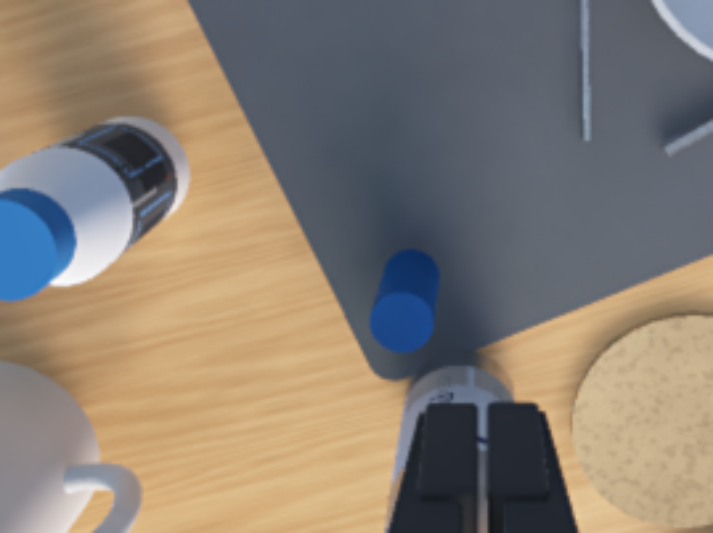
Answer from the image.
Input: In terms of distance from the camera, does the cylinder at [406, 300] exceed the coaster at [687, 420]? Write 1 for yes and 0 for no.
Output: 0
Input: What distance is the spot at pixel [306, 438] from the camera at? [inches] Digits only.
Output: 15.5
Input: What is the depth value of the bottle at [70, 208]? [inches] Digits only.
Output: 11.1
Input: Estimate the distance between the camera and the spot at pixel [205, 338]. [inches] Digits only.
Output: 15.2
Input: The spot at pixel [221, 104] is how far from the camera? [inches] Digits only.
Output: 13.9
